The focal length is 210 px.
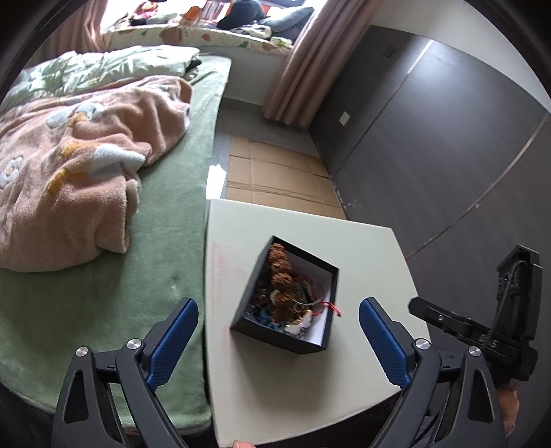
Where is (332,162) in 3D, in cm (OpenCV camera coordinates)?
(38.2, -53.5, 136.2)

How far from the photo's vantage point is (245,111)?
150.9 cm

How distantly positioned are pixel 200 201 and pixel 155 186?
0.086m

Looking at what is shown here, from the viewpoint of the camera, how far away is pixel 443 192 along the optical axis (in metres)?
0.620

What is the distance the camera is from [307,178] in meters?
1.268

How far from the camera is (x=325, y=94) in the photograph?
4.726ft

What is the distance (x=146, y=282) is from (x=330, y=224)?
0.339m

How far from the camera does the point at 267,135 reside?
1409 mm

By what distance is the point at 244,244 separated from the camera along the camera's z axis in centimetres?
31.2

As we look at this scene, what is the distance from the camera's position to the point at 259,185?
42.22 inches

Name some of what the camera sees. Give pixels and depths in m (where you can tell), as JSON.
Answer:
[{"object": "black box", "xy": [289, 299], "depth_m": 0.204}, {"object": "green bed", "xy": [165, 262], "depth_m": 0.249}, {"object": "brown bead bracelet", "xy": [280, 275]}, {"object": "red cord", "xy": [329, 305]}, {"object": "pale table", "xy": [361, 248], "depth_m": 0.410}]

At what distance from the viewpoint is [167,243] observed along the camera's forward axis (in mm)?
263

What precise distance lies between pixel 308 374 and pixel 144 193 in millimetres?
361

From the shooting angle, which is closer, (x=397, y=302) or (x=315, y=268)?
(x=315, y=268)

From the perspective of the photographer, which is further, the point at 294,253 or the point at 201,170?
the point at 201,170

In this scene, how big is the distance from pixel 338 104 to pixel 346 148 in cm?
42.9

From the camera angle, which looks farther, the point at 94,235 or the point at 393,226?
the point at 393,226

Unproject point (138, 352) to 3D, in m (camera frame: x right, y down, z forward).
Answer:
(-0.055, 0.044, 0.062)
